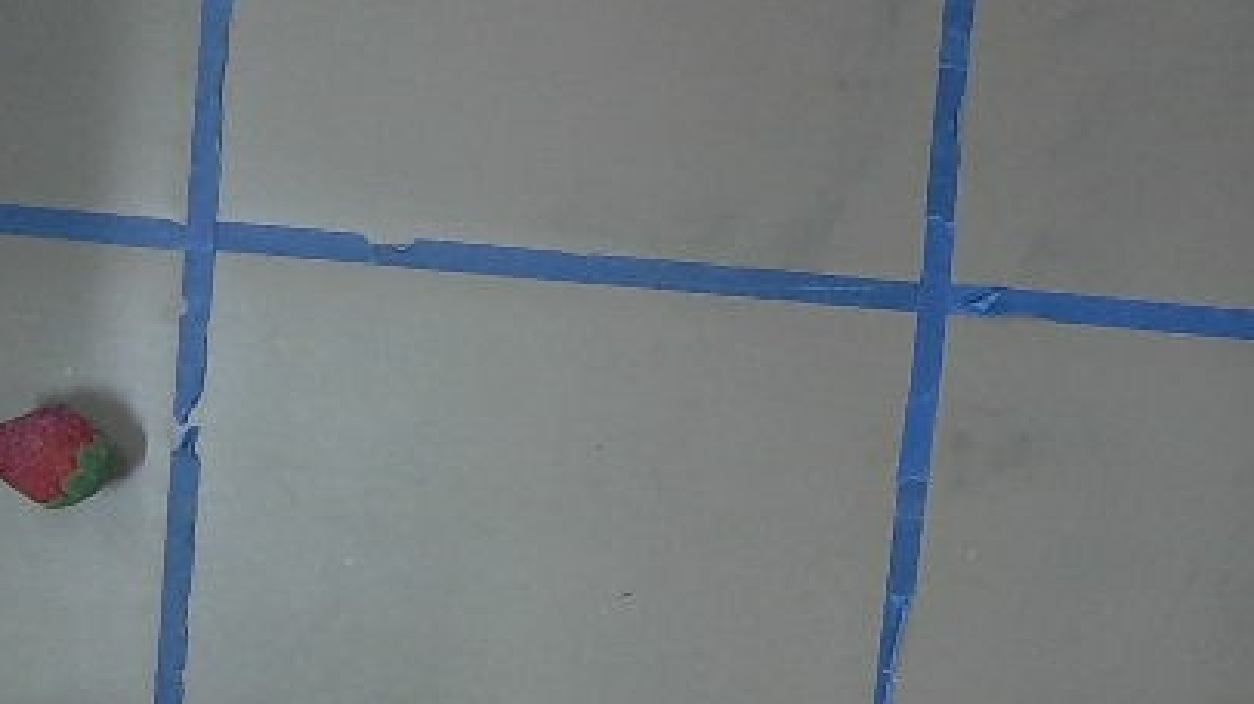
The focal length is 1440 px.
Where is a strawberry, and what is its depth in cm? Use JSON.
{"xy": [47, 452], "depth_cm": 45.0}
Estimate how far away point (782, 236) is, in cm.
47.3
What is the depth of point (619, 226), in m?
0.472
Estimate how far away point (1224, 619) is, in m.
0.486
